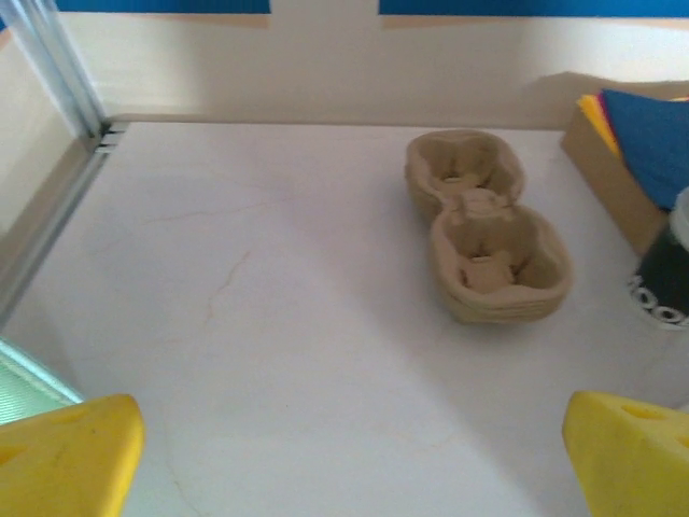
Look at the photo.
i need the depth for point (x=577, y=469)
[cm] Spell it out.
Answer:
nine centimetres
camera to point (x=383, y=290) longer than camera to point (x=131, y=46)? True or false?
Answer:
false
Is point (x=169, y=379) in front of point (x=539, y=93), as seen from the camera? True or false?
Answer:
true
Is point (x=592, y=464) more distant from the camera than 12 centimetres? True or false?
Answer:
false
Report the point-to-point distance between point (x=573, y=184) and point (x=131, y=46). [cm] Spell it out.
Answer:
fifty-six centimetres
